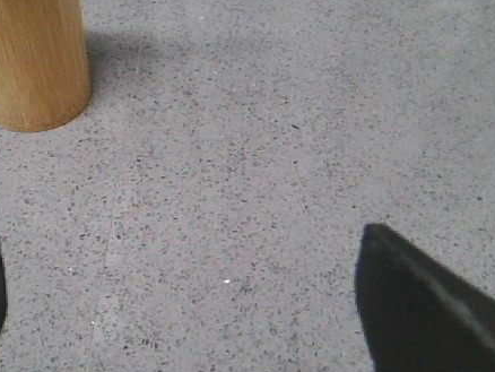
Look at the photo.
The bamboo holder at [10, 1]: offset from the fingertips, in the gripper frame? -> 9.9 cm left, 2.2 cm up, 21.6 cm forward
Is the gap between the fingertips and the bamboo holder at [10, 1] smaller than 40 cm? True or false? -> True
